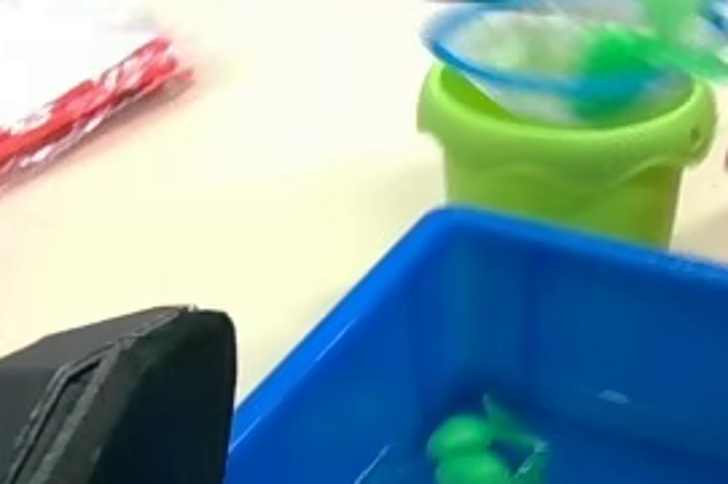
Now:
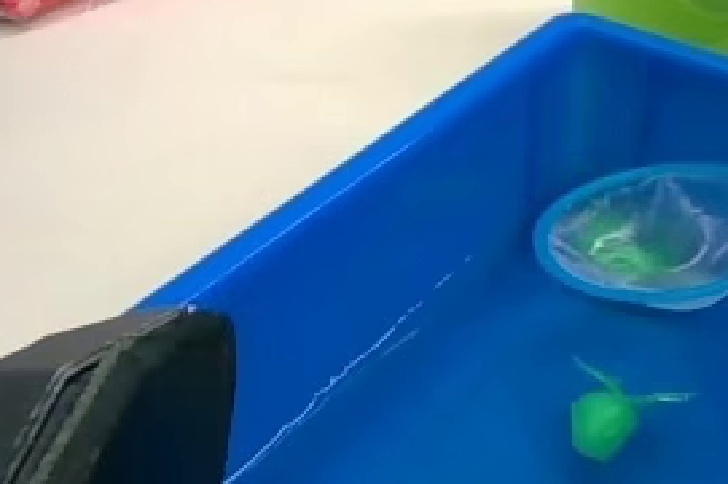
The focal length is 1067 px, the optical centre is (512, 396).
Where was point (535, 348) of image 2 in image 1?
out of view
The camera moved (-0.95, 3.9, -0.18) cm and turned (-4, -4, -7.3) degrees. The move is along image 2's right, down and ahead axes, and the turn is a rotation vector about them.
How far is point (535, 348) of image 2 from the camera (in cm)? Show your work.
In image 1: out of view, so can't triangulate
Depth ≈ 32.8 cm
